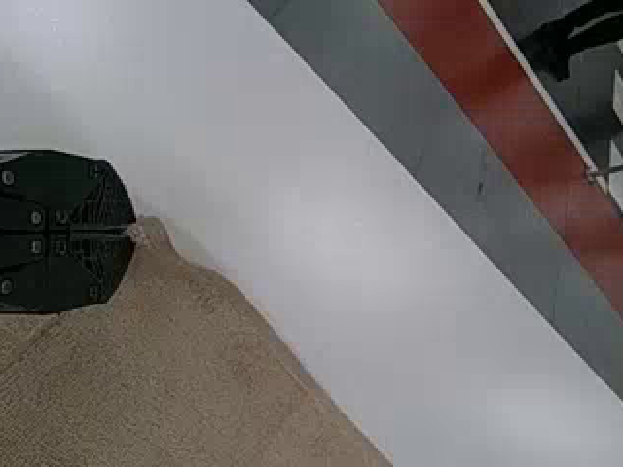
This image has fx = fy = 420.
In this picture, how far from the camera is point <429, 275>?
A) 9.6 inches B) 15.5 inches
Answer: B) 15.5 inches
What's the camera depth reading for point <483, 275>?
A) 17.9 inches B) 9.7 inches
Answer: A) 17.9 inches
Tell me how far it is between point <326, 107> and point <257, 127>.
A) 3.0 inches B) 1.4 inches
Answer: A) 3.0 inches
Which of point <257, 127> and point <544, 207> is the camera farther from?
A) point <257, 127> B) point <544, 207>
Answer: B) point <544, 207>
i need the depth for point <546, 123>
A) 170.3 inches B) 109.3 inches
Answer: B) 109.3 inches
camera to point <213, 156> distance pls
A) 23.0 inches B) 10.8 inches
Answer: B) 10.8 inches
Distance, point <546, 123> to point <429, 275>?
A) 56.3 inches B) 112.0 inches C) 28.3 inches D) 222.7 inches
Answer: B) 112.0 inches
